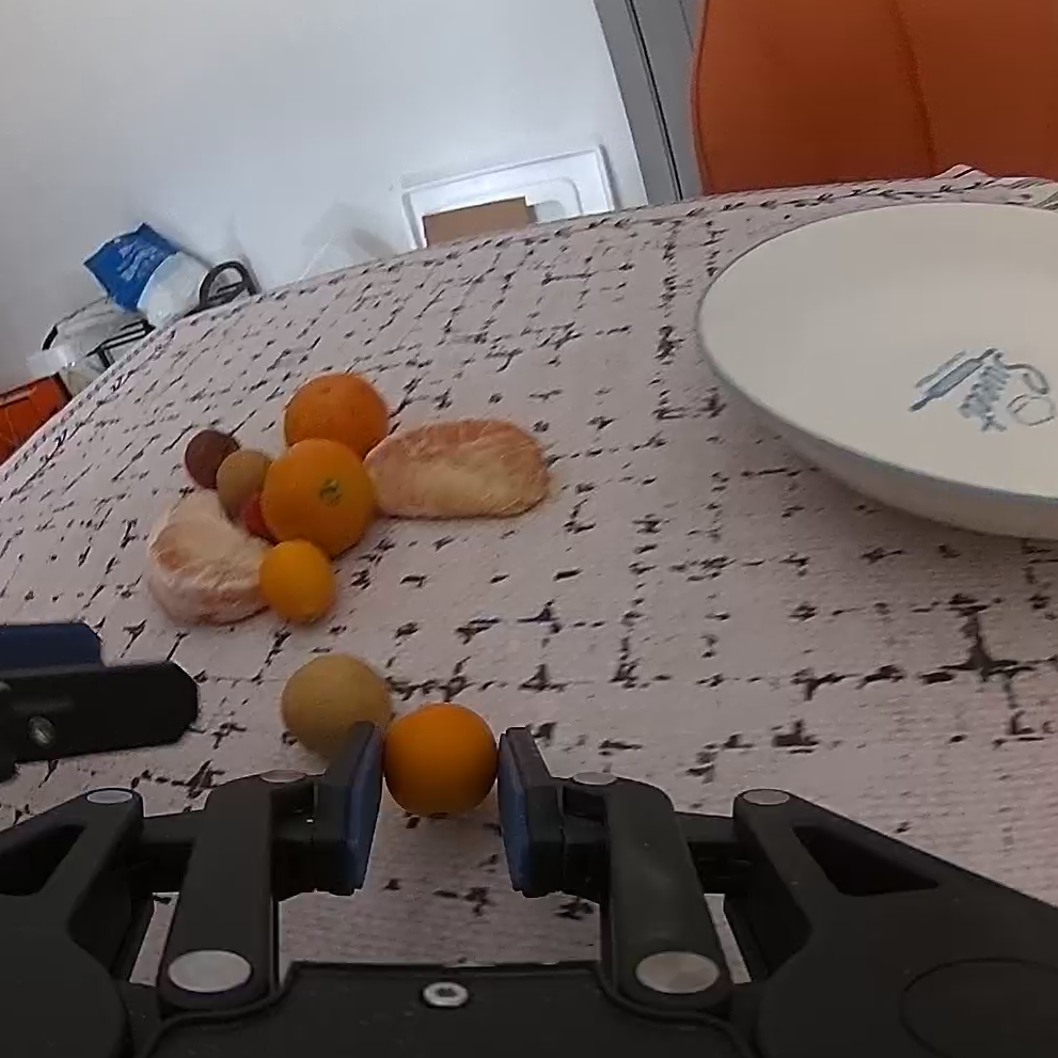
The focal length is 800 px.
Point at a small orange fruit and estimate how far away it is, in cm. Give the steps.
Pixel: (343, 407)
Opposite edges: (288, 402), (388, 421)
Size in pixels = √((388 − 288)² + (421 − 402)²) = 102 px
Actual size ≈ 3.9 cm
Depth = focal length × actual size / size in pixels = 800 × 3.9 / 102 = 30.6 cm
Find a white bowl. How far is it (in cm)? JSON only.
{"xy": [1037, 374], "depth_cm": 21.3}
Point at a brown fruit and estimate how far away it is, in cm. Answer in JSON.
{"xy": [211, 445], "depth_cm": 31.7}
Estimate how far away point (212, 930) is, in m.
0.062
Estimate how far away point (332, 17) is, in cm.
144.8
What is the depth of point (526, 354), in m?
0.333
